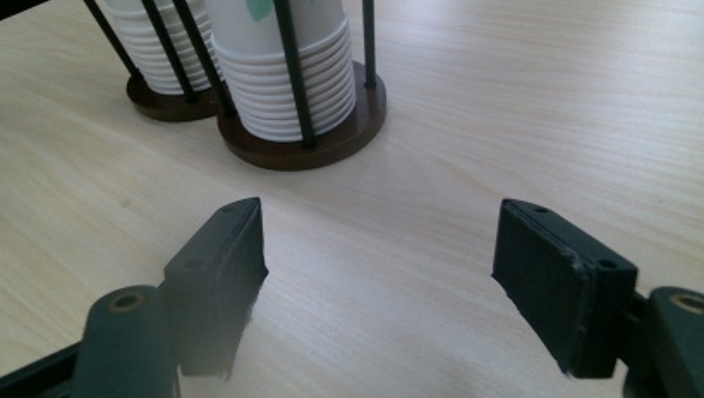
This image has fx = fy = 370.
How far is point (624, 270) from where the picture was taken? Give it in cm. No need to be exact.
7 cm
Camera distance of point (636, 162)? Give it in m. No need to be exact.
0.19 m
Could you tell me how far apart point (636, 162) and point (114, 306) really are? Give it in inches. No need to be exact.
9 in
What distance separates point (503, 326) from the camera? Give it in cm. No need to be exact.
14 cm
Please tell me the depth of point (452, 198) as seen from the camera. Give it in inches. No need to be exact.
7 in
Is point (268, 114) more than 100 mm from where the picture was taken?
Yes
